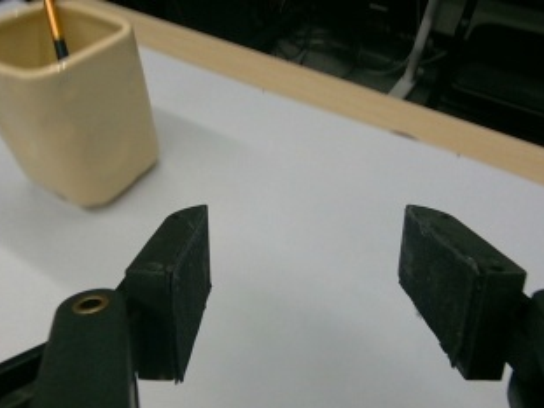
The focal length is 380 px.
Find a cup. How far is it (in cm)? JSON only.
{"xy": [67, 107], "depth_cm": 21.4}
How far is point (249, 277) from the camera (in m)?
0.249
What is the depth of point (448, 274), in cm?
7.9
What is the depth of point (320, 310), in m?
0.236
